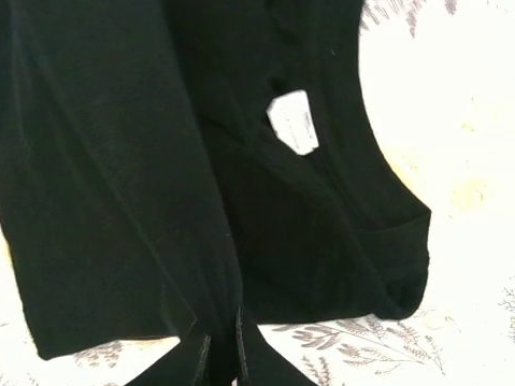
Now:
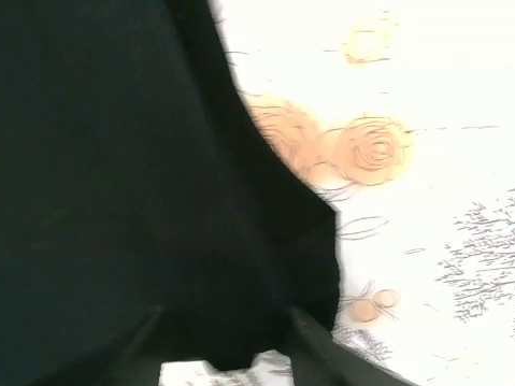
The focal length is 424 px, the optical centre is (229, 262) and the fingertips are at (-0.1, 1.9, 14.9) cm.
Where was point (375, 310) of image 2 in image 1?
[442, 322]
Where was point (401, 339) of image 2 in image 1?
[458, 346]
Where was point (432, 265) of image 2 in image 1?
[497, 291]
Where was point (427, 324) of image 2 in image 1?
[483, 339]
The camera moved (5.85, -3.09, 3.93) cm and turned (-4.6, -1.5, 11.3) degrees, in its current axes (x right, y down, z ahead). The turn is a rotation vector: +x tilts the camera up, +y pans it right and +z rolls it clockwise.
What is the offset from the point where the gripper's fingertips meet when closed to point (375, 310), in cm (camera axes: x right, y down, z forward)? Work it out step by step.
Match in image 1: (442, 322)
Lens distortion: small
With the camera's turn undone = (442, 322) rotated by (4.6, 1.5, -11.3) degrees = (460, 244)
Parallax in x = 460 - 375 = 85 px
Pixels from centre = 460 - 229 = 231 px
Depth = (focal length * move right - pixels from centre * move ahead) / parallax = (424 * 5.85 - 231 * 3.93) / 85 = (2480.4 - 907.83) / 85 = 1572.57 / 85 = 18.5 cm
Right of the camera = (x - centre x) * depth / focal length = (375 - 229) * 18.5 / 424 = 6.4 cm
Down from the camera = (y - centre y) * depth / focal length = (310 - 262) * 18.5 / 424 = 2.1 cm
From the fingertips = (right, down, depth) - fingertips = (6.4, 2.1, 18.5) - (-0.1, 1.9, 14.9) = (6.5, 0.2, 3.6) cm
Between the fingers? no
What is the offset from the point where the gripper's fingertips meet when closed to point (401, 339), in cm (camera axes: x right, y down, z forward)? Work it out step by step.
Match in image 1: (458, 346)
Lens distortion: small
With the camera's turn undone = (458, 346) rotated by (4.6, 1.5, -11.3) degrees = (479, 265)
Parallax in x = 479 - 401 = 78 px
Pixels from centre = 479 - 229 = 250 px
Depth = (focal length * move right - pixels from centre * move ahead) / parallax = (424 * 5.85 - 250 * 3.93) / 78 = (2480.4 - 982.5) / 78 = 1497.9 / 78 = 19.2 cm
Right of the camera = (x - centre x) * depth / focal length = (401 - 229) * 19.2 / 424 = 7.8 cm
Down from the camera = (y - centre y) * depth / focal length = (339 - 262) * 19.2 / 424 = 3.5 cm
From the fingertips = (right, down, depth) - fingertips = (7.8, 3.5, 19.2) - (-0.1, 1.9, 14.9) = (7.9, 1.6, 4.3) cm
Between the fingers? no
